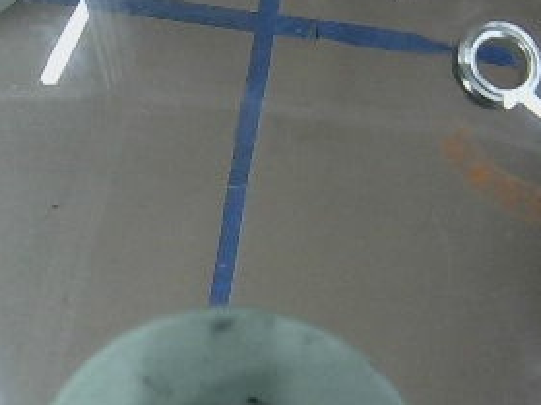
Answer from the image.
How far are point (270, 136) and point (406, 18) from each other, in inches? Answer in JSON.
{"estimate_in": 3.4}

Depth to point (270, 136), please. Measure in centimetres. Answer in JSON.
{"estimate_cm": 46.0}

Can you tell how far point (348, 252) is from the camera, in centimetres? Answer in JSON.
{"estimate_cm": 47.5}

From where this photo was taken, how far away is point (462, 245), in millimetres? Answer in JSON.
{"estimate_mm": 477}

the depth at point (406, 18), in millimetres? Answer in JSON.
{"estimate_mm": 452}

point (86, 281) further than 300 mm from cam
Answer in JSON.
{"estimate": true}

